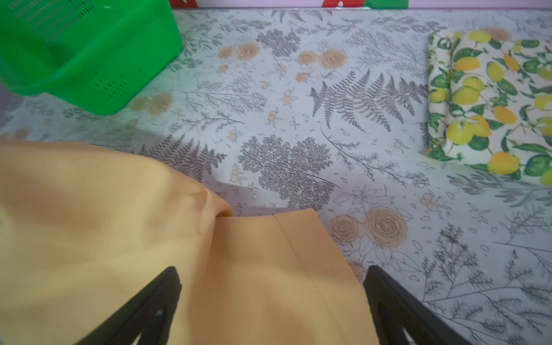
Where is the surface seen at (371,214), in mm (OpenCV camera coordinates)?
(108, 46, 211)

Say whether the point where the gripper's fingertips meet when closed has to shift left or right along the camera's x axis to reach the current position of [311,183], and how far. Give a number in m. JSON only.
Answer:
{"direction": "right", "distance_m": 0.047}

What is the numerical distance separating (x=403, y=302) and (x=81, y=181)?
9.69 inches

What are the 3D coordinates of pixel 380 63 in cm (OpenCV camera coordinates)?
(16.0, -14.5, 28.7)

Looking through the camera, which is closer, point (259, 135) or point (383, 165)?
point (383, 165)

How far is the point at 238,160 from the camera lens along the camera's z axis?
0.863ft

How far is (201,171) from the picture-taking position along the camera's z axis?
0.266m

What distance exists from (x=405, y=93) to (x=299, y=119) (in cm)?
14.6

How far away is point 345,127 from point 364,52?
0.135 metres

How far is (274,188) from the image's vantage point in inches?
9.44

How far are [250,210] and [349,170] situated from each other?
0.417ft

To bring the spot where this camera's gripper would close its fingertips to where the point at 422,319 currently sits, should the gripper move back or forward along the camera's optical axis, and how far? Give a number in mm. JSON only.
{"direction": "back", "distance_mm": 32}

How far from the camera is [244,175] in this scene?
25.3cm

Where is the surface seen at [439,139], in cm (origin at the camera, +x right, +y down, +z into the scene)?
(18.3, -3.1, 21.2)

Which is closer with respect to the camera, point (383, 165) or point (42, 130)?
point (383, 165)

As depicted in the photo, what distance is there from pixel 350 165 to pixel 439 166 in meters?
0.095

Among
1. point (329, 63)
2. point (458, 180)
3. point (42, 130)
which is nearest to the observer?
point (458, 180)

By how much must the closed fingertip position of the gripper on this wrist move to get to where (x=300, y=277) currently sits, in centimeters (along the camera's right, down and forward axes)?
(2.6, 4.5, 8.8)

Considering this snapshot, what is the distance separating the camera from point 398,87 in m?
0.267

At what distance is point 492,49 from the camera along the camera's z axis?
0.225 meters

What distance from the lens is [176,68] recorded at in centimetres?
35.9

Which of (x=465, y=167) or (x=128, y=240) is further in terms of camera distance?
(x=465, y=167)

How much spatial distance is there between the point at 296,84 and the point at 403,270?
0.839 ft

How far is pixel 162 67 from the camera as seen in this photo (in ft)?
1.173

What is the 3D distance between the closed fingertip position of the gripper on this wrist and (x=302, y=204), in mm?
137

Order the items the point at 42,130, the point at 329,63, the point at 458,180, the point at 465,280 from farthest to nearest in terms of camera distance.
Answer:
the point at 42,130
the point at 329,63
the point at 458,180
the point at 465,280

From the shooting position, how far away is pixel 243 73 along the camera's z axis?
325 millimetres
